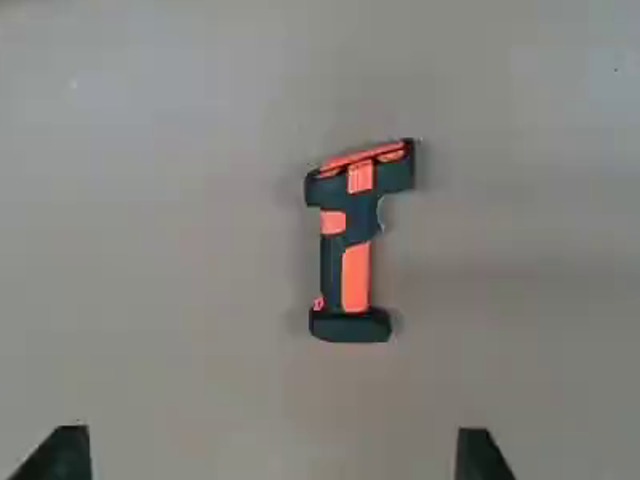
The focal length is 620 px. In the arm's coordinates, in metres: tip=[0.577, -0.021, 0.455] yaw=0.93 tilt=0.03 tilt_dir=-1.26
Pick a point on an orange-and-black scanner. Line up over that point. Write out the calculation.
Orange-and-black scanner: at (354, 244)
Spot straight below the gripper: (316, 219)
Error right in the picture ~ 0.036 m
Error up in the picture ~ -0.018 m
Picture right, in the arm's axes = (cos(yaw), sin(yaw)) = (cos(0.93), sin(0.93)) = (0.598, 0.802)
Picture up, in the arm's axes = (-sin(yaw), cos(yaw)) = (-0.802, 0.598)
Move = error right * picture right + error up * picture up = 0.036 * (0.598, 0.802) + (-0.018) * (-0.802, 0.598) = (0.036, 0.018) m
New position = tip + move = (0.577, -0.021) + (0.036, 0.018) = (0.613, -0.003) m
Length of the move = sqrt(0.036**2 + 0.018**2) = 0.040 m
Lined up before moving (within 0.02 m)? 0.040 >= 0.02, so no
